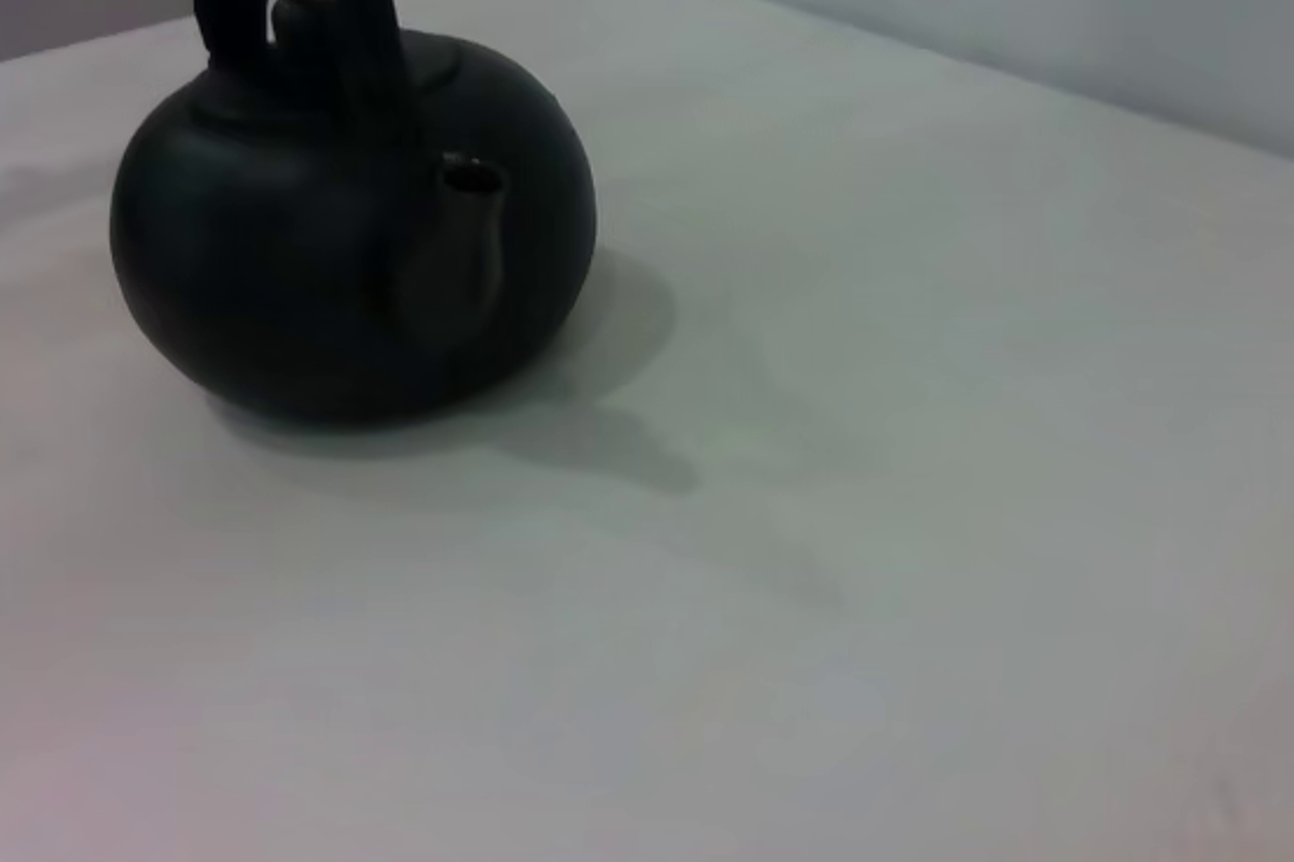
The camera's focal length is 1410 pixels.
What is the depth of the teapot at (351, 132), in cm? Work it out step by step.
True size ≈ 11.3 cm
Opposite edges: (180, 88), (593, 196)
Size in pixels = √((593 − 180)² + (196 − 88)²) = 427 px
Depth = focal length × true size / size in pixels = 1410 × 11.3 / 427 = 37.3 cm
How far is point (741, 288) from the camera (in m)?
0.438
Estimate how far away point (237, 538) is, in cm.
35.3
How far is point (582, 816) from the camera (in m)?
0.265
